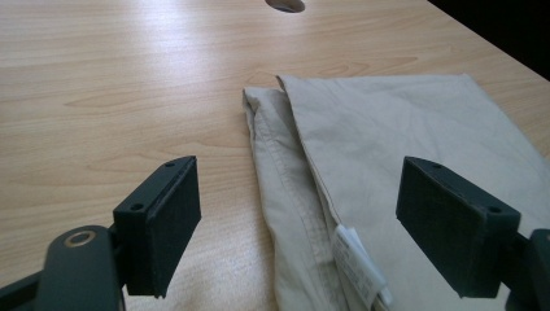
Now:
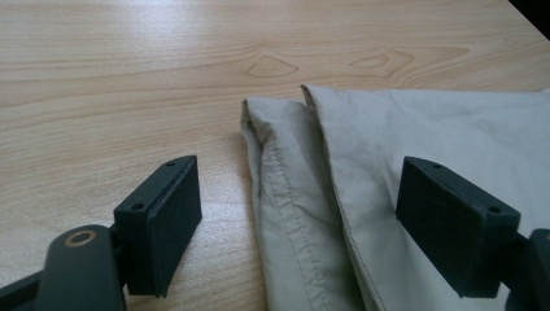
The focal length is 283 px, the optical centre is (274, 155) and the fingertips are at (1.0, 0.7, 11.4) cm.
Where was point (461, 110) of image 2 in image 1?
[385, 86]
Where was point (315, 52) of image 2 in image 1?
[294, 67]
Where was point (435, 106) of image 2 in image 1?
[367, 85]
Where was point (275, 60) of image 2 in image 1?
[266, 73]
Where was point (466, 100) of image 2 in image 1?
[389, 80]
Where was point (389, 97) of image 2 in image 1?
[334, 81]
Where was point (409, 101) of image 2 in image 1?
[348, 83]
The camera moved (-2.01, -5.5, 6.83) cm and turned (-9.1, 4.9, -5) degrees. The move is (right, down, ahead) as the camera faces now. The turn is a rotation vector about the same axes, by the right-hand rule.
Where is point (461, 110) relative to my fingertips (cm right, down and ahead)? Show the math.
In image 1: (385, 86)
Lens distortion: small
Without the rotation = (385, 86) rotated by (9.1, -4.9, 5) degrees = (370, 48)
Disparity in x = 370 − 461 = -91 px
Pixels from centre = 370 − 274 = 96 px
Depth = (focal length × move right − pixels from centre × move ahead) ÷ disparity = (283 × (-2.01) − 96 × 6.83) ÷ (-91) = (-568.83 − 655.68) ÷ (-91) = -1224.51 ÷ (-91) = 13.5 cm
Right of the camera = (x − centre x) × depth ÷ focal length = (461 − 274) × 13.5 ÷ 283 = 8.9 cm
Down from the camera = (y − centre y) × depth ÷ focal length = (110 − 155) × 13.5 ÷ 283 = -2.1 cm
Offset = (right, down, depth) − fingertips = (8.9, -2.1, 13.5) − (1.0, 0.7, 11.4) = (7.9, -2.8, 2.1) cm
Between the fingers? no
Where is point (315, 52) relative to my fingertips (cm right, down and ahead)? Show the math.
In image 1: (294, 67)
Lens distortion: small
Without the rotation = (294, 67) rotated by (9.1, -4.9, 5) degrees = (280, 16)
Disparity in y = 16 − 52 = -36 px
Pixels from centre = 16 − 155 = -139 px
Depth = (focal length × move down − pixels from centre × move ahead) ÷ disparity = (283 × (-5.5) − (-139) × 6.83) ÷ (-36) = (-1556.5 − (-949.37)) ÷ (-36) = -607.13 ÷ (-36) = 16.9 cm
Right of the camera = (x − centre x) × depth ÷ focal length = (315 − 274) × 16.9 ÷ 283 = 2.4 cm
Down from the camera = (y − centre y) × depth ÷ focal length = (52 − 155) × 16.9 ÷ 283 = -6.2 cm
Offset = (right, down, depth) − fingertips = (2.4, -6.2, 16.9) − (1.0, 0.7, 11.4) = (1.4, -6.9, 5.5) cm
Between the fingers? no
